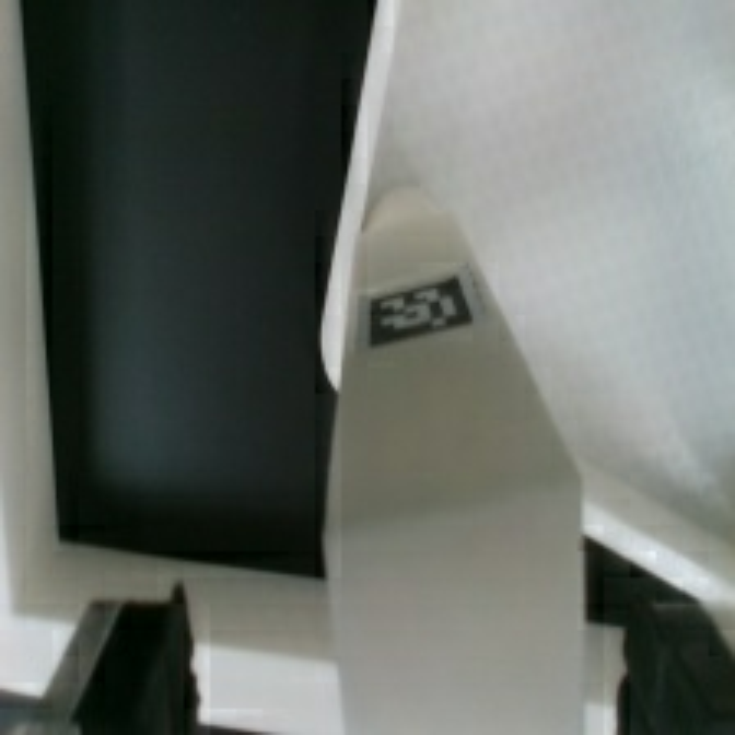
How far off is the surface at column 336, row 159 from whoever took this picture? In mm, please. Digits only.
185
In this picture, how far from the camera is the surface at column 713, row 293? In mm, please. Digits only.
192
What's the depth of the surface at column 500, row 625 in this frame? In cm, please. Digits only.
6.5
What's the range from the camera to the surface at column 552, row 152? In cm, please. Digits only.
18.3
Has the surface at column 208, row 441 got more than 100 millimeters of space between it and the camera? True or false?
True.
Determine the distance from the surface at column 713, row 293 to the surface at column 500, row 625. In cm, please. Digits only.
17.1
